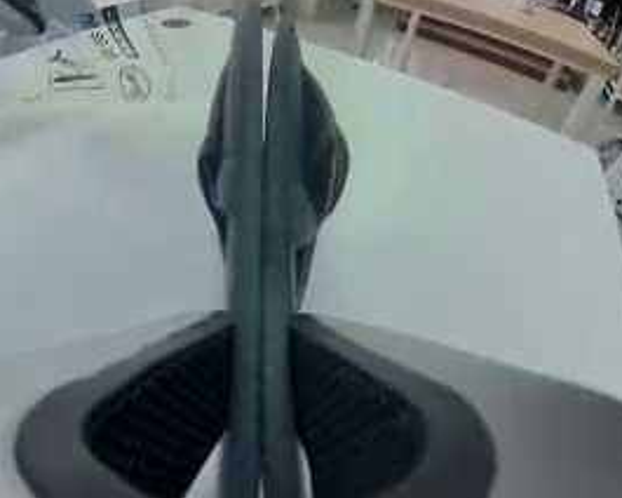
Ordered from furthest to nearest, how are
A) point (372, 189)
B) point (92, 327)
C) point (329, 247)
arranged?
point (372, 189), point (329, 247), point (92, 327)

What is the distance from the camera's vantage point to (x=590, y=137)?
218.6cm

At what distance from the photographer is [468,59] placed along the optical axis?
2897 mm

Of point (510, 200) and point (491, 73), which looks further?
point (491, 73)

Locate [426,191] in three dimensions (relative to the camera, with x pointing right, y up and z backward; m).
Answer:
(0.105, 0.049, -0.318)

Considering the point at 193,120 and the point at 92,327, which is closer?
the point at 92,327

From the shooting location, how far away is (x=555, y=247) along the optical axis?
0.977ft

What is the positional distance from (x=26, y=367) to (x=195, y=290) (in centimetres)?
10.7

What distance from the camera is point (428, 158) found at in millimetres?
350

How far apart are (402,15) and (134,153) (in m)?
4.148

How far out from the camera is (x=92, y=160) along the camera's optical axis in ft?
0.858

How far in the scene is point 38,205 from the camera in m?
0.223

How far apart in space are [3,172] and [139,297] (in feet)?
0.588

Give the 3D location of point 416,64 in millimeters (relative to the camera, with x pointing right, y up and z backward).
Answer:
(900, 1435, -2561)

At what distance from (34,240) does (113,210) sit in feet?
0.202

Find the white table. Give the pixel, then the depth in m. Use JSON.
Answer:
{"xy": [449, 224], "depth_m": 0.296}

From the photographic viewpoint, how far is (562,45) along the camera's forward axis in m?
0.963

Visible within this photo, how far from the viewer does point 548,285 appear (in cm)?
26.9
